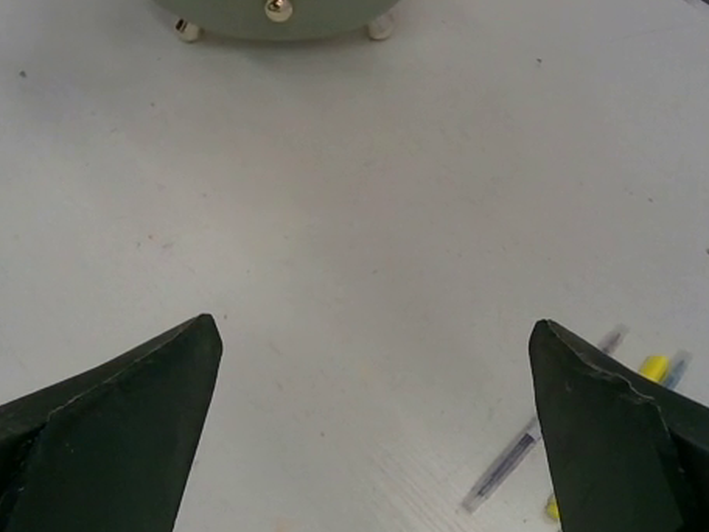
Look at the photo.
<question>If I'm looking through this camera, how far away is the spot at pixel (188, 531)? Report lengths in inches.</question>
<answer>13.0 inches</answer>
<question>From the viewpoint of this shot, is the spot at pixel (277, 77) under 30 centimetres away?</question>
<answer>No</answer>
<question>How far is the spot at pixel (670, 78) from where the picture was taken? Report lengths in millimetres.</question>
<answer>491 millimetres</answer>
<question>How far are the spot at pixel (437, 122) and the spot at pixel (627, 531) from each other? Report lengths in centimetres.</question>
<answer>40.8 centimetres</answer>
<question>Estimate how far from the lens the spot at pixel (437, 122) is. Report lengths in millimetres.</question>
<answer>465 millimetres</answer>
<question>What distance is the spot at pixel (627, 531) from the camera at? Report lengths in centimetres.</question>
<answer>8.7 centimetres</answer>
